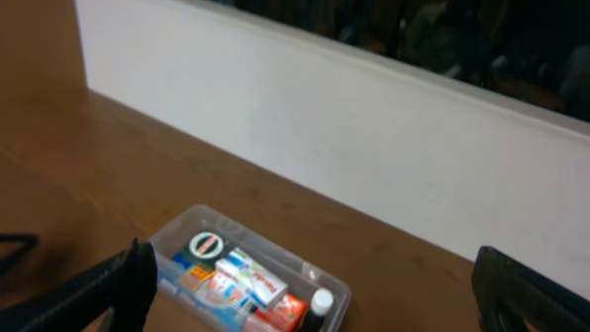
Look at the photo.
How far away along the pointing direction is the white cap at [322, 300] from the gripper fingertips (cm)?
It's 26.4 cm.
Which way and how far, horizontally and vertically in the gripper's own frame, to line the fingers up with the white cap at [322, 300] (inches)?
Shift 0.4 in to the right and 12.6 in down.
